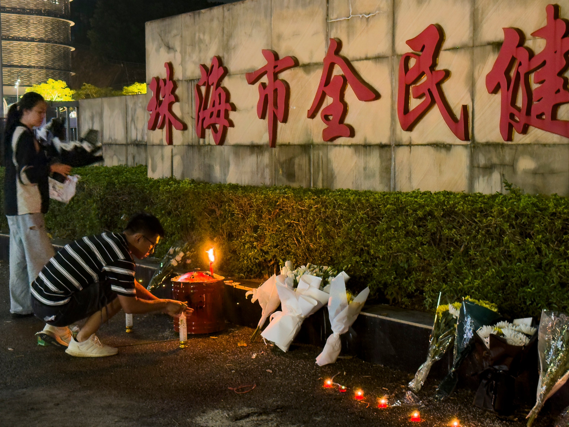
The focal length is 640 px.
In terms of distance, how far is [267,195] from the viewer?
245 inches

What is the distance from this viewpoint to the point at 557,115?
4.91 metres

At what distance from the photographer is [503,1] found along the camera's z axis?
5187 mm

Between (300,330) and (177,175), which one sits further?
(177,175)

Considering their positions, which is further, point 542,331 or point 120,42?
point 120,42

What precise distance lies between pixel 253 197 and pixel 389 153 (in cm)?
139

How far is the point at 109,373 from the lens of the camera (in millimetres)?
4745

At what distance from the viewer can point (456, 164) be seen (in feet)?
18.3

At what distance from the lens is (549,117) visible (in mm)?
4917

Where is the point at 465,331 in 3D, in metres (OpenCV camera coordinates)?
(1.15, 0.75, 4.08)

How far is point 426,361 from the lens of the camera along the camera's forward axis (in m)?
4.33

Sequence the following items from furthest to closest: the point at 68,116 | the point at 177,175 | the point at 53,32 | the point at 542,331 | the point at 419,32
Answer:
the point at 53,32 > the point at 68,116 > the point at 177,175 > the point at 419,32 > the point at 542,331

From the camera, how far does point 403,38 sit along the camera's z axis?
5880 mm

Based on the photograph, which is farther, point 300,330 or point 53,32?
point 53,32

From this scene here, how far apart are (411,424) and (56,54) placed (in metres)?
56.7

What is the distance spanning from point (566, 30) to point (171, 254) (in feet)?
13.4

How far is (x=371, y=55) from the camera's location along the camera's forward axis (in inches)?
242

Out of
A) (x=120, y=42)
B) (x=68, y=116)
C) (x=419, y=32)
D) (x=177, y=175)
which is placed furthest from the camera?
(x=120, y=42)

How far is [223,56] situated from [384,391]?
480 centimetres

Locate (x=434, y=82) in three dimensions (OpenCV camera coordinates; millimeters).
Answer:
(1312, -1142, 5614)

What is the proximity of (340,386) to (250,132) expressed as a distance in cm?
377

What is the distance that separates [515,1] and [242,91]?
3.34m

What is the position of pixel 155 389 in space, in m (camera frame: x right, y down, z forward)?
(-0.88, 1.20, 4.41)
